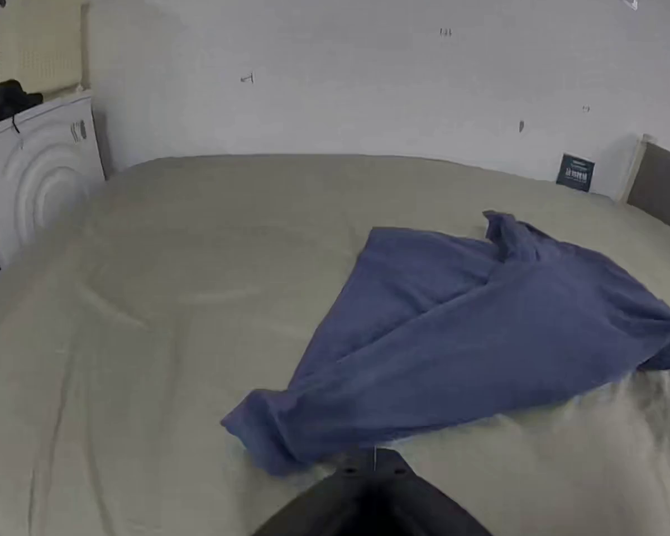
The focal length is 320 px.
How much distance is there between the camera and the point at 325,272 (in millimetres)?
408

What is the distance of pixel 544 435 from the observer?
0.213 m

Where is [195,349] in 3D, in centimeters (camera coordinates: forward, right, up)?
(29.9, -14.5, -7.8)

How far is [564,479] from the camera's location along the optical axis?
173mm

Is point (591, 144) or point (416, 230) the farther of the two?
point (591, 144)

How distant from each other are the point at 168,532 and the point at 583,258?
642 mm

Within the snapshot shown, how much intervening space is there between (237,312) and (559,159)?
129.0 centimetres

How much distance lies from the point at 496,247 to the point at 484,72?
0.822 m

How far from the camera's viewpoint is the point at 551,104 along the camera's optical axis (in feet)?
2.967

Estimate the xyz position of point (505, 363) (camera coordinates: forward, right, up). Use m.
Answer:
(0.272, 0.169, -0.092)

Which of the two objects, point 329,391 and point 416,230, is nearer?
point 329,391

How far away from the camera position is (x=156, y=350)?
0.970ft

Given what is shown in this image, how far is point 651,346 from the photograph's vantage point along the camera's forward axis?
267mm

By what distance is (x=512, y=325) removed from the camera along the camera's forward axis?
314 mm

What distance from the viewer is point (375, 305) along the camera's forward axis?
351 mm

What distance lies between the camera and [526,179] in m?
0.967

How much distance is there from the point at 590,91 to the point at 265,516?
1.501 m

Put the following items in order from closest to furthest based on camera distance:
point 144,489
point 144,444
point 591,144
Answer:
1. point 144,489
2. point 144,444
3. point 591,144

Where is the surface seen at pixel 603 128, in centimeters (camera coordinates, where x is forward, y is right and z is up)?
(90.2, 104.2, 63.2)

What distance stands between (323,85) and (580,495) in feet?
3.831

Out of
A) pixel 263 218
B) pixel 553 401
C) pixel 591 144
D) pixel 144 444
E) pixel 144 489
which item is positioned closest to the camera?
pixel 144 489

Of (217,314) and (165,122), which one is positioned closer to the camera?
(217,314)

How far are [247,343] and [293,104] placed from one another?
37.41 inches
